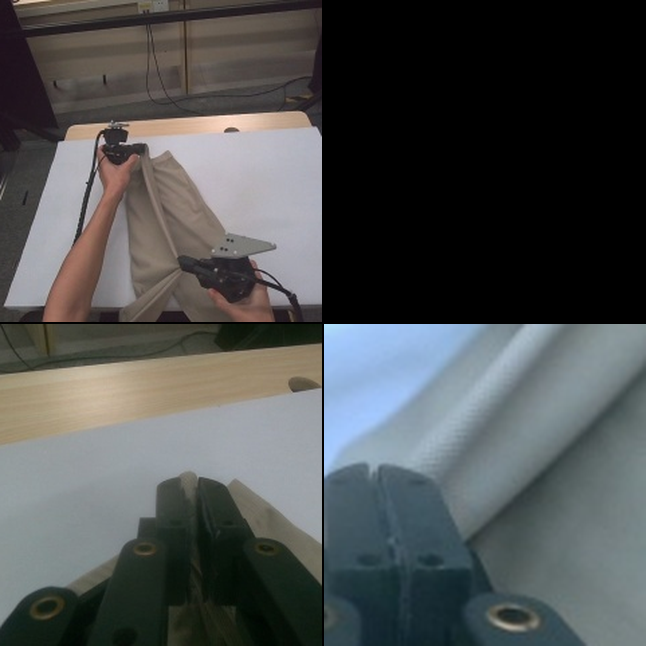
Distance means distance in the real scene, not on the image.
line length point x=553, y=590 to point x=373, y=598:
143 mm
point x=351, y=522 compared to point x=602, y=431, nearer:
Point x=351, y=522
3D distance between point x=351, y=522 and point x=439, y=604:
19 mm
point x=602, y=558 observed depth:
224 mm
point x=527, y=524 or point x=373, y=598 in front:
Point x=373, y=598
measured depth of point x=439, y=604:
80 mm
